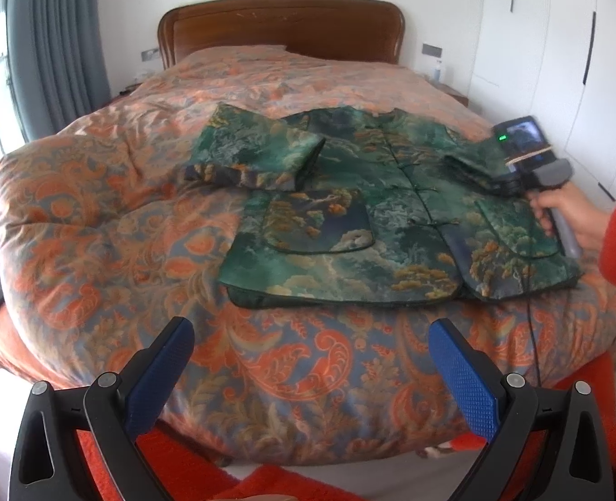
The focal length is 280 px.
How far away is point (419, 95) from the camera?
1007 mm

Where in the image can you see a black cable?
(531,327)

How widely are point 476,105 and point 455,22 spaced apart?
0.748 metres

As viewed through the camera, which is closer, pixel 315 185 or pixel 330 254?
pixel 330 254

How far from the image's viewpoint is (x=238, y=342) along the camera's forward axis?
0.287 metres

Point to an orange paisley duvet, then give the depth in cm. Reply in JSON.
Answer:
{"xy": [108, 235], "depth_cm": 37.0}

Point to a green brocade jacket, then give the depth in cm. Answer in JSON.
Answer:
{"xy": [384, 211], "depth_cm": 38.7}

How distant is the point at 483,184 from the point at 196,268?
50.3 centimetres

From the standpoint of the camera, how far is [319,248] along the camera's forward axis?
12.92 inches

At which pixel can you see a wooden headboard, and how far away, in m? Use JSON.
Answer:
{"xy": [280, 25], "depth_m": 1.461}

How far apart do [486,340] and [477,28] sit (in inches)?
100.31

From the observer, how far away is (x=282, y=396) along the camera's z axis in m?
0.251

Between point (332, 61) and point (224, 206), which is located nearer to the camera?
point (224, 206)

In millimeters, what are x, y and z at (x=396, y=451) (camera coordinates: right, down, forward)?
(102, 234, 251)

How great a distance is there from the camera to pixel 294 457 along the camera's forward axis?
23.9 centimetres

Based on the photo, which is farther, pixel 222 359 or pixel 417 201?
pixel 417 201

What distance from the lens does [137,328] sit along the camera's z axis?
263 mm

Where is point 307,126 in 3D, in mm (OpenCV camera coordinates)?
(-2, -288, 604)

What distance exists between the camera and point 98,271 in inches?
11.60

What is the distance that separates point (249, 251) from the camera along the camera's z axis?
323 millimetres

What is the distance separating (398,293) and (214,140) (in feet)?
1.315
